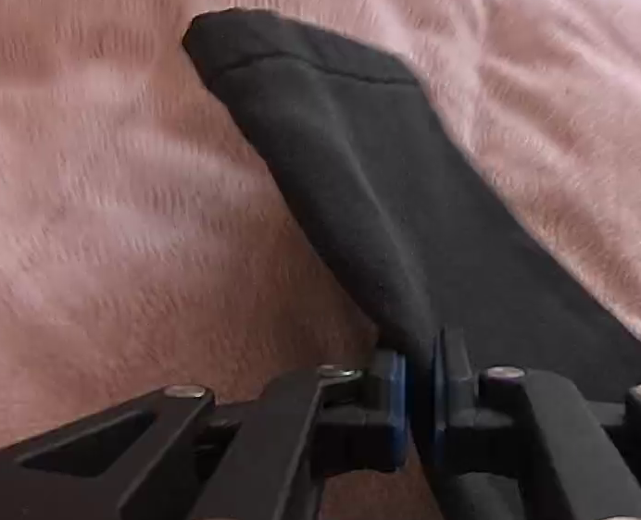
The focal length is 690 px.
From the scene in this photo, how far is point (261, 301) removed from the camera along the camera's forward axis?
0.225m

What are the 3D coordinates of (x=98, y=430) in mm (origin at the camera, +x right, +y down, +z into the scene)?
(-30, 23, 89)

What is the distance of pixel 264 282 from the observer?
22.9 cm

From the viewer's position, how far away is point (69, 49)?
0.253 m

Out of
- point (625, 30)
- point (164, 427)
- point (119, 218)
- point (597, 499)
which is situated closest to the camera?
point (597, 499)

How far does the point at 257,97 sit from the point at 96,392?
3.77 inches

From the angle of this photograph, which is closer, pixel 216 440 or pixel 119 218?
pixel 216 440

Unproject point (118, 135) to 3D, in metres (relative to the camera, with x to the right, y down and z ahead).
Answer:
(-0.073, -0.043, 0.239)

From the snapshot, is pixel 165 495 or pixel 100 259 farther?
pixel 100 259

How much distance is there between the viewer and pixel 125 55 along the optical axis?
0.258m

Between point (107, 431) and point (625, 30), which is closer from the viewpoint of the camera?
point (107, 431)

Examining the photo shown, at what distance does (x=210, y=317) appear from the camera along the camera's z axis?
217 millimetres

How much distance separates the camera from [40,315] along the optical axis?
19.6cm

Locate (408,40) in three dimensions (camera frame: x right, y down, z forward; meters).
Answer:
(0.039, -0.102, 0.310)

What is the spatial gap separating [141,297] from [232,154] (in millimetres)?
67

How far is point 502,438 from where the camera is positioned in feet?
0.324

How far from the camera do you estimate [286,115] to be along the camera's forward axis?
185 mm

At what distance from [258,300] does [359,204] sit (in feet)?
0.199

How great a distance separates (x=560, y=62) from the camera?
1.090 feet

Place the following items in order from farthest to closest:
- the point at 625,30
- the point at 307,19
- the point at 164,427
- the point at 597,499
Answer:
the point at 625,30
the point at 307,19
the point at 164,427
the point at 597,499

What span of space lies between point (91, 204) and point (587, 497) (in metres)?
0.191

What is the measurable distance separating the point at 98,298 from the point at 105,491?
5.59 inches

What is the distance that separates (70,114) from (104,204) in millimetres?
42
